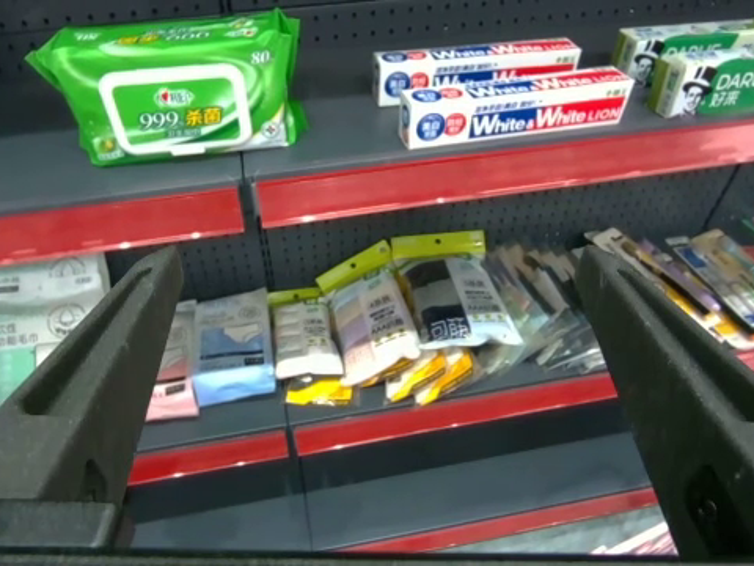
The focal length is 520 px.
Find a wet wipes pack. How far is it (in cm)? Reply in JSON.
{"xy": [175, 87], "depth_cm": 41.5}
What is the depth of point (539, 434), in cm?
107.1
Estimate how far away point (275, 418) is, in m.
0.729
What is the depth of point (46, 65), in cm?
40.6
